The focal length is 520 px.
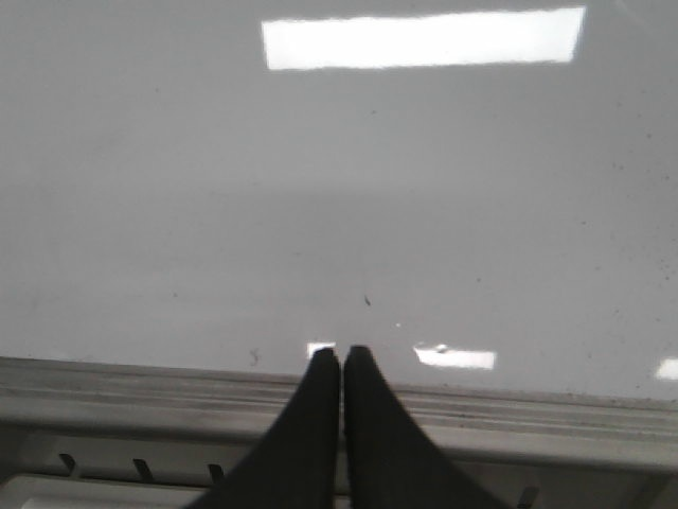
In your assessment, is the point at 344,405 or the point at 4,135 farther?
the point at 4,135

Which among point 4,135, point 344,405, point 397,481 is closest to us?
point 397,481

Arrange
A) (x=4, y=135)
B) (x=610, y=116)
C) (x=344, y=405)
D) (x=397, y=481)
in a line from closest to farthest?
(x=397, y=481), (x=344, y=405), (x=610, y=116), (x=4, y=135)

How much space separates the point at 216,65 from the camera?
22.4 cm

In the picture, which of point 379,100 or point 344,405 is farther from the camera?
point 379,100

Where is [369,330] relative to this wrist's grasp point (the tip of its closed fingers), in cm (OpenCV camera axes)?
(1.1, 0.6, 10.7)

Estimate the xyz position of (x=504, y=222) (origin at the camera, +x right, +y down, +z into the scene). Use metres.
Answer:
(0.066, -0.009, 0.213)

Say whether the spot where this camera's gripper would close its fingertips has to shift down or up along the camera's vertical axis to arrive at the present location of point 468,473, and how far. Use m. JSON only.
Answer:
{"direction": "down", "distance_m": 0.066}

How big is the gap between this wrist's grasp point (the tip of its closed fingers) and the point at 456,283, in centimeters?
11.1

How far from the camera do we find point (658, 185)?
0.678 feet

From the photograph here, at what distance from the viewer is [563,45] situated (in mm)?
211

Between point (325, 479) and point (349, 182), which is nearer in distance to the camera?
point (325, 479)

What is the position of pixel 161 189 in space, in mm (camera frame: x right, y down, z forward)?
(-79, -24, 226)

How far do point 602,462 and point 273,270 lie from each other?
0.154 metres

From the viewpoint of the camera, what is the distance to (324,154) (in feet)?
0.725

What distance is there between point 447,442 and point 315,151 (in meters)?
0.133

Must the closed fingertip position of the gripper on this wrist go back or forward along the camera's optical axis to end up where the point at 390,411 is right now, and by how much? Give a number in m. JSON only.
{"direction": "back", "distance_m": 0.033}

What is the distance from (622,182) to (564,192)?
22 mm

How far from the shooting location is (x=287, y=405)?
86 mm

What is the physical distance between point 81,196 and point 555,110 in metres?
0.204

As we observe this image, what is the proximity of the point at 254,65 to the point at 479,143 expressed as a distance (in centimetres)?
10.0

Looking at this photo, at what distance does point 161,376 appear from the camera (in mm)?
235

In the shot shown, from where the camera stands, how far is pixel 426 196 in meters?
0.218

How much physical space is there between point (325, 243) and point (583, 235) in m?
0.104

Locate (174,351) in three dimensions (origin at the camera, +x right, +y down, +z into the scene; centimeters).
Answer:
(-7.6, 4.9, 23.4)

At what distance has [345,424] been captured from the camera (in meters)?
0.090

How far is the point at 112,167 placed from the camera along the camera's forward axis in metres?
0.228
